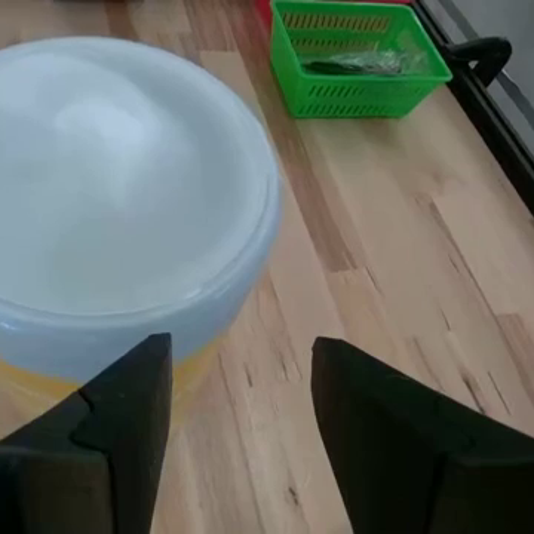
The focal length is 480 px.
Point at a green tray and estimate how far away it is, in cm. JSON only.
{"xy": [319, 28], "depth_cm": 49.6}
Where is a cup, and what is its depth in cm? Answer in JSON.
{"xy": [85, 202], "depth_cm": 12.5}
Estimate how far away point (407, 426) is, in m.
0.066
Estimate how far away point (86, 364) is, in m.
0.118
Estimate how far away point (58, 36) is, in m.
0.476
